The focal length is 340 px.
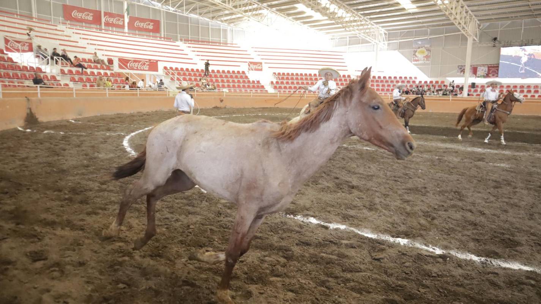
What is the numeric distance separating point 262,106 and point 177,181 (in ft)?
65.2

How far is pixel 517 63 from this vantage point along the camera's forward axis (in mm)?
27875

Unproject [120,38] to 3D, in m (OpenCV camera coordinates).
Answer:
(-12.95, -9.76, 28.91)

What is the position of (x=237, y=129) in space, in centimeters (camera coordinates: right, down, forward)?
(-28, -19, 283)

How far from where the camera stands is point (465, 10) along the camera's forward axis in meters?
25.2

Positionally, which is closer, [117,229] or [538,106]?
[117,229]

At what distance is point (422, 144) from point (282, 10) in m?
25.9

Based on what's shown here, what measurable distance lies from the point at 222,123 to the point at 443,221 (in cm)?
326

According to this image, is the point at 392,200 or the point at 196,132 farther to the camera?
the point at 392,200

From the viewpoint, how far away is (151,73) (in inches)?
933

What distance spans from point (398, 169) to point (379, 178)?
35.7 inches

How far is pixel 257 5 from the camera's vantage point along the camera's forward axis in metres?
31.0

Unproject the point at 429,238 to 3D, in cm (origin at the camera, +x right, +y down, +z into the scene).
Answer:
(184, 100, 388)

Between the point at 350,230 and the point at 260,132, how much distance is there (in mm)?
1995

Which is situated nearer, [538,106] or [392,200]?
[392,200]

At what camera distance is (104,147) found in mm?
7809

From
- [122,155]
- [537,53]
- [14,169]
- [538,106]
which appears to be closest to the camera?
[14,169]

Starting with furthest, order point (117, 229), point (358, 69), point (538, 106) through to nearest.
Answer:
point (358, 69) → point (538, 106) → point (117, 229)

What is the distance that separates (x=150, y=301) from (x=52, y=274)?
0.88 metres

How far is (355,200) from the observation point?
511 cm

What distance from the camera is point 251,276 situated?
2.99 m

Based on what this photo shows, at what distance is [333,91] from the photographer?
8.52 metres

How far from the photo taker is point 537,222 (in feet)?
14.4
